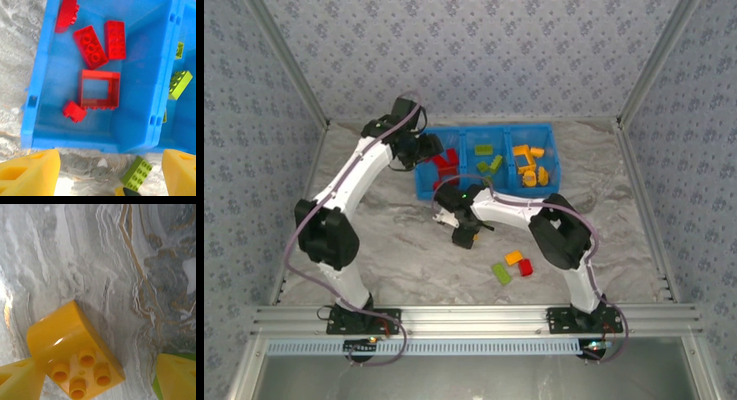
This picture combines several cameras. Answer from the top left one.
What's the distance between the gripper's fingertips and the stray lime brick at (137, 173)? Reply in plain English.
From the fingertips, the distance to the stray lime brick at (137, 173) comes to 25.5 centimeters.
